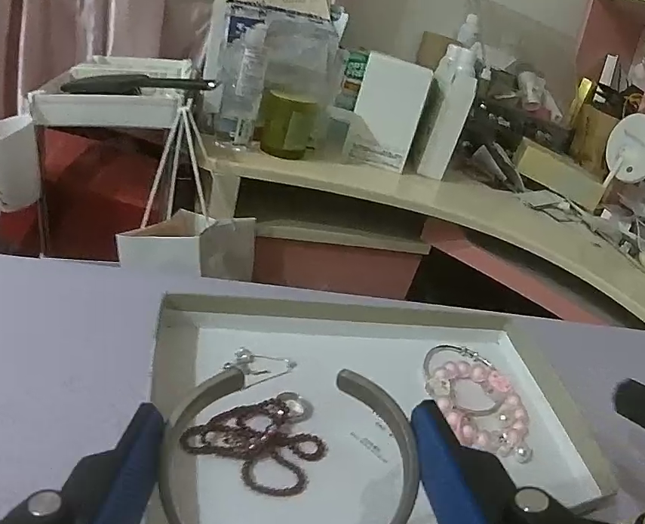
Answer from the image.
Need the farther of point (227, 115) and point (41, 515) from the camera.
Answer:
point (227, 115)
Please compute the straight-line distance between point (41, 515) and point (614, 329).
Answer:
about 607 millimetres
Point (520, 352): more than 500 millimetres from the lens or not? Write 1 for yes and 0 for no.
Answer:
0
distance camera point (459, 277)
Answer:
about 862 millimetres
Point (232, 468) vs point (501, 432), which is nearer the lens?
Answer:
point (232, 468)
Give the depth of point (614, 329) relative to the camera.
Answer:
about 498 millimetres
Point (227, 115) and point (459, 277): distance?
Answer:
about 514 millimetres
